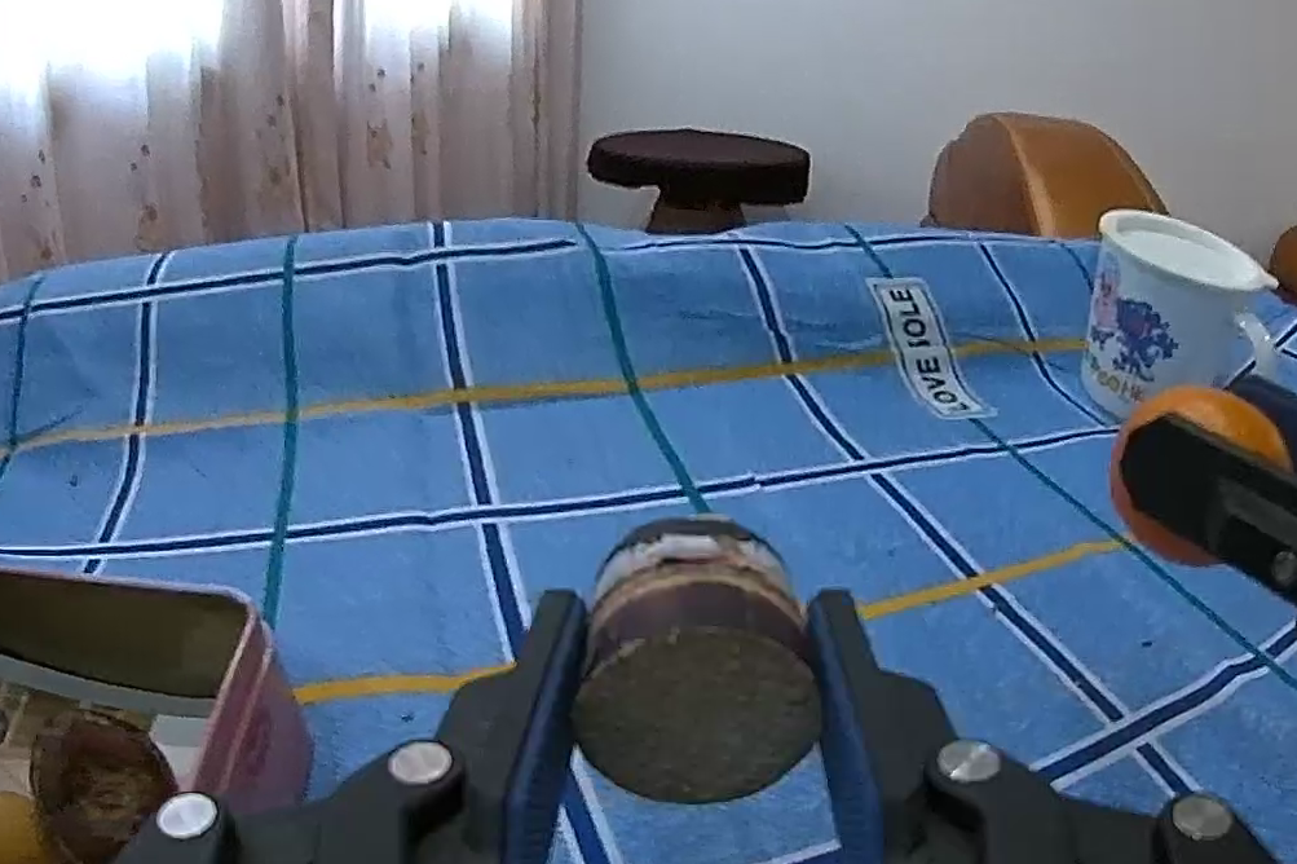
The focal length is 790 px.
Prompt: After a top-bottom mirror of this image, would the white mug sit in the right or left half?
Response: right

Prompt: Dragging both straight at the camera, does the brown round cake-like snack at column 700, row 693 reach it before the white mug?
Response: yes

Prompt: If this image were projected onto a see-through screen, is the white mug on the left or right for viewers on the projector's side?
Response: right

Prompt: With y measured downward from the top of the image, whose center has the higher y number, the brown round cake-like snack or the white mug?
Response: the brown round cake-like snack

